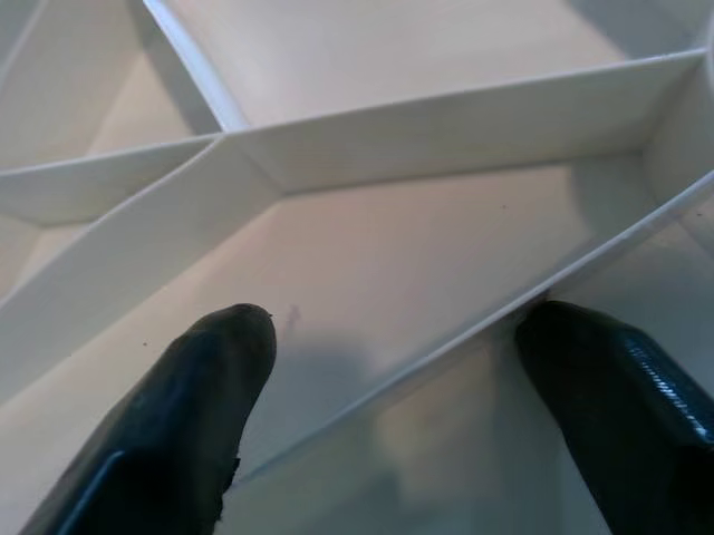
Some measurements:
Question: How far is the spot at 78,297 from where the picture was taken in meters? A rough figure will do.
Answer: roughly 0.14 metres

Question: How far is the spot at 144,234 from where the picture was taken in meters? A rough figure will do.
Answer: roughly 0.13 metres

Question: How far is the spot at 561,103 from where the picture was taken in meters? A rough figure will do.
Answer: roughly 0.10 metres

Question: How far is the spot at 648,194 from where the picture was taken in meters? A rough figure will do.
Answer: roughly 0.11 metres

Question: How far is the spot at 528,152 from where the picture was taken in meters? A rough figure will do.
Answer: roughly 0.11 metres

